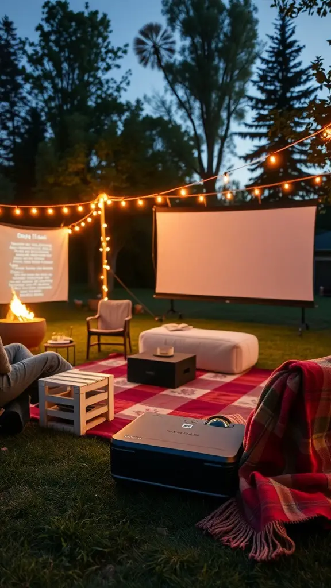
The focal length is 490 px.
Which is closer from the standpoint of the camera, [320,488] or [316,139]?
[320,488]

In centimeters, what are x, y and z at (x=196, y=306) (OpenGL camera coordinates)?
(80, -33, -1253)

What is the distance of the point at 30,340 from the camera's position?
6020 mm

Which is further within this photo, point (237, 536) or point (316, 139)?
point (316, 139)

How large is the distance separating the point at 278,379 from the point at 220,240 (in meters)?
6.42

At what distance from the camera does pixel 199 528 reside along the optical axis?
217 centimetres

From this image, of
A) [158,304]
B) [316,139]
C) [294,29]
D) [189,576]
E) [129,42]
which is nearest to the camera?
[189,576]

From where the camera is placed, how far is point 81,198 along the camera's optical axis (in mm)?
13266

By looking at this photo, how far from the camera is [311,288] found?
7723 mm

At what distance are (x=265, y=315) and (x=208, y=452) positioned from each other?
8.08 metres

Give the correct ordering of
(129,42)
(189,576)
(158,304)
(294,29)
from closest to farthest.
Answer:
(189,576)
(158,304)
(129,42)
(294,29)

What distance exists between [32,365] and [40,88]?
43.8ft

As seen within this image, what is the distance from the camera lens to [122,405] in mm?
4082

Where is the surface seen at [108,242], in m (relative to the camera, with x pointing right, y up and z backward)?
(-1.79, 1.61, -15.23)

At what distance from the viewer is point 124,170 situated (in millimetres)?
13469

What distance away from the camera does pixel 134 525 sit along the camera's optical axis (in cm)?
221

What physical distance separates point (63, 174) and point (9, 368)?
10.7 m

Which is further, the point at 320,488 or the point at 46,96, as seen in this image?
the point at 46,96

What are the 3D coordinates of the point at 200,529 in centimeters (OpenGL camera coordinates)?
(16, -105, -217)

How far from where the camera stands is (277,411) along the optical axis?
7.54 feet

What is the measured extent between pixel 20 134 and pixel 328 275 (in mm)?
12263

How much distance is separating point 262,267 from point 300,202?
121cm

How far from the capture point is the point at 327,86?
393 cm
